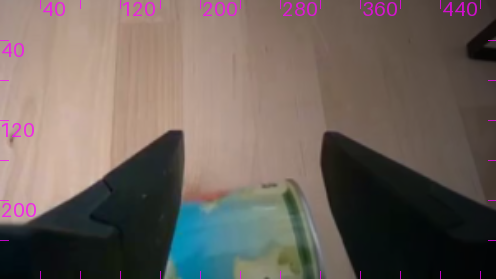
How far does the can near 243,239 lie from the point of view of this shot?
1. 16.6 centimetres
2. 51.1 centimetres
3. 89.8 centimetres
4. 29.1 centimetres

1

